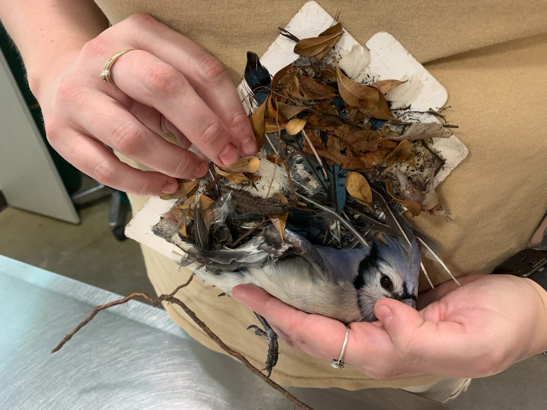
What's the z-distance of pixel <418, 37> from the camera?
about 7.2 in
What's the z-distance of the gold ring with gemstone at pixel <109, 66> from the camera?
about 7.6 in
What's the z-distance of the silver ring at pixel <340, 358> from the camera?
about 8.6 in
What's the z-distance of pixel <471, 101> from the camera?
about 7.4 in
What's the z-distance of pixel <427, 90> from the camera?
about 7.4 in
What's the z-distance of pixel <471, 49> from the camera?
about 7.2 in
